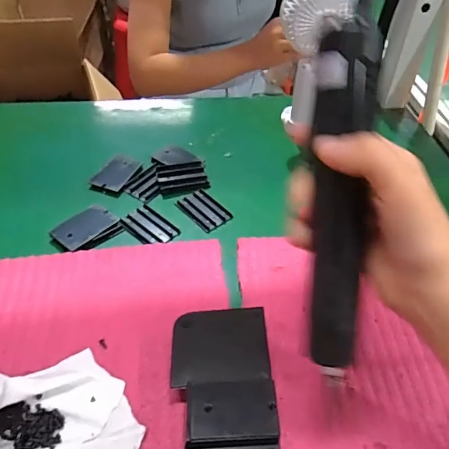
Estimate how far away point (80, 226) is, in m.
0.441
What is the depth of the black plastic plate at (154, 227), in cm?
45.5
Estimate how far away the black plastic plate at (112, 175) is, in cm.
50.3
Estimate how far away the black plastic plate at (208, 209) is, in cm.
48.0
